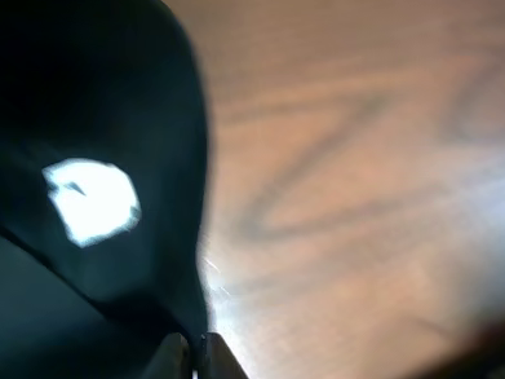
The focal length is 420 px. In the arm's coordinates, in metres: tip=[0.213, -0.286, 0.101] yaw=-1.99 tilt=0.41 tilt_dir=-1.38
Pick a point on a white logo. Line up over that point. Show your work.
White logo: at (92, 193)
Spot straight below the gripper: (114, 233)
Gap right in the picture ≈ -0.009 m
Gap up in the picture ≈ 0.019 m
Picture right, in the arm's axes = (cos(yaw), sin(yaw)) = (cos(-1.99), sin(-1.99)) = (-0.407, -0.913)
Picture up, in the arm's axes = (-sin(yaw), cos(yaw)) = (0.913, -0.407)
Move = gap right * picture right + gap up * picture up = -0.009 * (-0.407, -0.913) + 0.019 * (0.913, -0.407) = (0.021, 0.000) m
New position = tip + move = (0.213, -0.286) + (0.021, 0.000) = (0.234, -0.286) m
Distance to move = sqrt(0.021^2 + 0.000^2) = 0.021 m
Lined up before moving (within 0.02 m)? 0.021 >= 0.02, so no
